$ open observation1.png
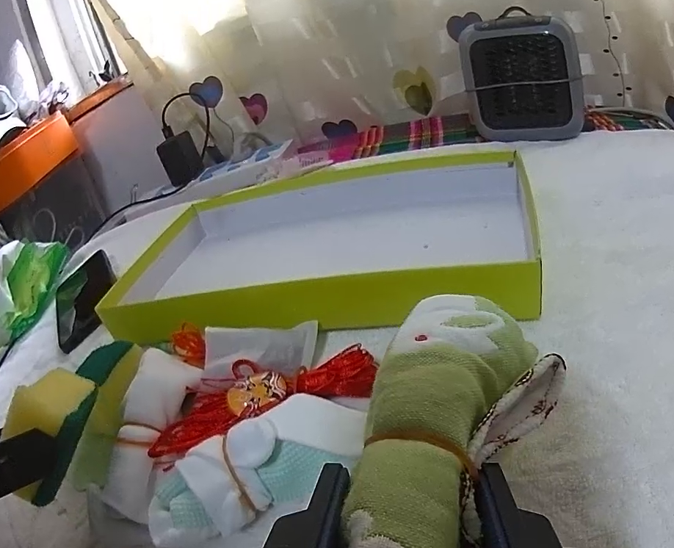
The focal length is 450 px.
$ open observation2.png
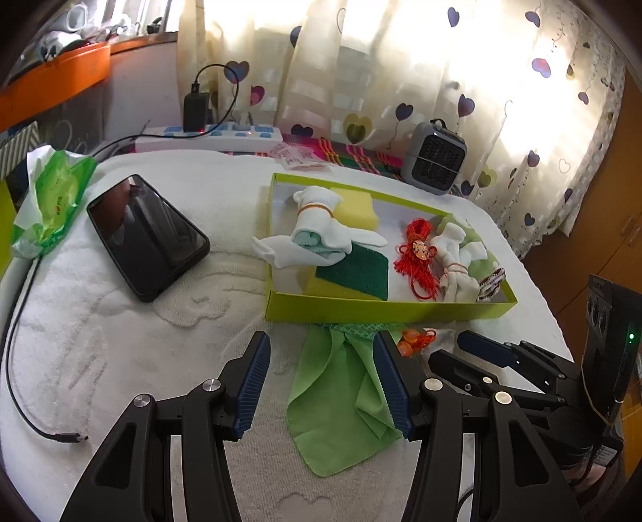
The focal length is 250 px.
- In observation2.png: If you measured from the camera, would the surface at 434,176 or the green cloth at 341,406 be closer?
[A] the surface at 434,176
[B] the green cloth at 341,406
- [B] the green cloth at 341,406
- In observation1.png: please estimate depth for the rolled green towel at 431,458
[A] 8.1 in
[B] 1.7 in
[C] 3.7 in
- [C] 3.7 in
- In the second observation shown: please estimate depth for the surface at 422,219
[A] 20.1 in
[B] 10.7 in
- [B] 10.7 in
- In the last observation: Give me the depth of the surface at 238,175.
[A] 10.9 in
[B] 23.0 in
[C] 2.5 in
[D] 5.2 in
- [A] 10.9 in
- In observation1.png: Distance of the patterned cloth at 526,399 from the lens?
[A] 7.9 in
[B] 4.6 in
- [B] 4.6 in
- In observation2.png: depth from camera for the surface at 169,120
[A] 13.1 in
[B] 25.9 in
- [A] 13.1 in
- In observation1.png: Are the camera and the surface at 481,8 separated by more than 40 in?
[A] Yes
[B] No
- [B] No
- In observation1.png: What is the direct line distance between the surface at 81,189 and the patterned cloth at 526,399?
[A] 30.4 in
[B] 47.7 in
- [A] 30.4 in
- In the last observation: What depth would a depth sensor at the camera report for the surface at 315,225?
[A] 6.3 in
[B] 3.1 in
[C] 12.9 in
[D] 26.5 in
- [A] 6.3 in
